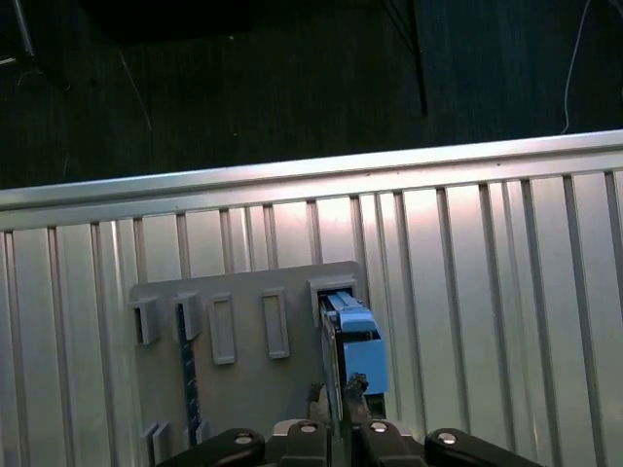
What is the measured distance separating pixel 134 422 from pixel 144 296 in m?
0.115

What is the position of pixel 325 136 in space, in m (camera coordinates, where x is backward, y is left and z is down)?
(-1.160, -0.042, -0.304)

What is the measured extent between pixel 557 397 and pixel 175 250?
37.1cm

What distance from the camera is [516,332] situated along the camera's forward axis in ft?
1.142

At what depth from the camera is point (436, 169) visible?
1.157 feet

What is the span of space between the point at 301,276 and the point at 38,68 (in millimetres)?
1151

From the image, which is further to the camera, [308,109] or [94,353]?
[308,109]

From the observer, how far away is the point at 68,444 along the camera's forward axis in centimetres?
34.0

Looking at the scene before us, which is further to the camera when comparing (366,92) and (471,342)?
(366,92)

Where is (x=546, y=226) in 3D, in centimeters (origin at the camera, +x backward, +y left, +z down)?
(-35.1, -21.6, -1.1)

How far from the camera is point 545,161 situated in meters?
0.354

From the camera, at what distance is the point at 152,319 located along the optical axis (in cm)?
32.3

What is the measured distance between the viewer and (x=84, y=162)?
1163mm

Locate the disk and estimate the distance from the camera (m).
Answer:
(359, 341), 0.192 m

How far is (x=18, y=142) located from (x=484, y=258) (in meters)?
1.378

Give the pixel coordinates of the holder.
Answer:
[248,390]

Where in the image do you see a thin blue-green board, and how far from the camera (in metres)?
(187, 359), 0.322 metres

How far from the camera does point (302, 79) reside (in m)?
1.167

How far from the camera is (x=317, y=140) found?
115.9 cm

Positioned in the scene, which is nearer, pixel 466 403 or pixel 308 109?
pixel 466 403
